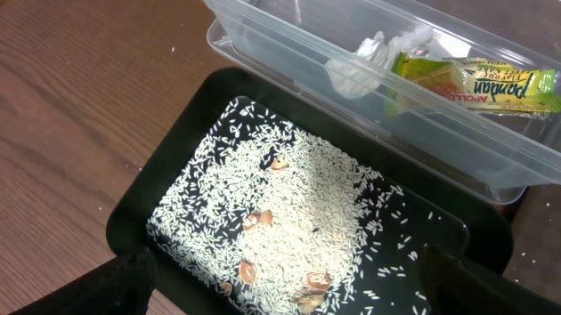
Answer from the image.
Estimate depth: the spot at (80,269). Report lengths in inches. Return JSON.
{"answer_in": 11.0}
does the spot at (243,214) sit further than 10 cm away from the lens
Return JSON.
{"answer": true}
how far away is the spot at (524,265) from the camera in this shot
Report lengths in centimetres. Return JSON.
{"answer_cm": 22.2}
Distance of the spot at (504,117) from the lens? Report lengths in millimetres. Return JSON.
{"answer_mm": 246}
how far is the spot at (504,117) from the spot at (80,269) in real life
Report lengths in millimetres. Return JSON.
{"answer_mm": 414}
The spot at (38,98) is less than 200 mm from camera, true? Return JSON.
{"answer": false}
